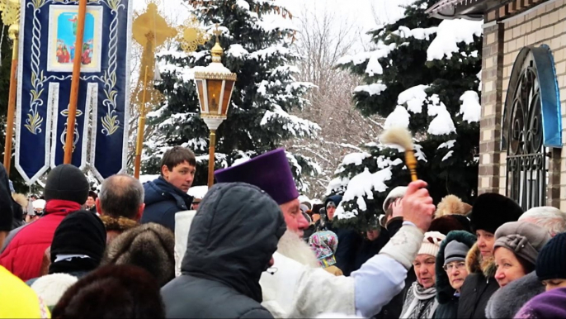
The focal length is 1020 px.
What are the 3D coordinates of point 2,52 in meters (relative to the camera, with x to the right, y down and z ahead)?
(-5.40, -2.06, 19.66)

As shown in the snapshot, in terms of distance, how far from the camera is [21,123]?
336 inches

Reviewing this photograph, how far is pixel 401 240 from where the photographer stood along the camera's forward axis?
385 centimetres

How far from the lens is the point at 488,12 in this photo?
504 inches

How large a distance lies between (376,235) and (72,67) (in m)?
3.98

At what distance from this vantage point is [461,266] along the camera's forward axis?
6.45m

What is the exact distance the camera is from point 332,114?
1597 inches

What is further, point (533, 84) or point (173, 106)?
point (173, 106)

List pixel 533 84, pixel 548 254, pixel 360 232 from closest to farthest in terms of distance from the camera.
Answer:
pixel 548 254, pixel 533 84, pixel 360 232

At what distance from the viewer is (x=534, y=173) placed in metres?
11.2

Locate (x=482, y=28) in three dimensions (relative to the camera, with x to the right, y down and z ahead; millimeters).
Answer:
(2648, -1738, 13555)

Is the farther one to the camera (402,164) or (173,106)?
(173,106)

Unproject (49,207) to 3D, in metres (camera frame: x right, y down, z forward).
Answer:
(-1.40, 0.29, 6.12)

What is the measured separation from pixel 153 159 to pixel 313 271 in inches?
782

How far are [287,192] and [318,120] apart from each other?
1454 inches

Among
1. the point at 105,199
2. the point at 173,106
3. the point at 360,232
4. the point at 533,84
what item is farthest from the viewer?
the point at 173,106

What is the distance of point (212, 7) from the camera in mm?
23500

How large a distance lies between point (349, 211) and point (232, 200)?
10.7 meters

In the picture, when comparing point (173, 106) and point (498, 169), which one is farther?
point (173, 106)

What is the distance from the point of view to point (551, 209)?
6.25 metres

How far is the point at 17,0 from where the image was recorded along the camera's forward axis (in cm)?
936

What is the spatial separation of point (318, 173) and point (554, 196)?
14.9 meters

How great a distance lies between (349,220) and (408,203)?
998 centimetres
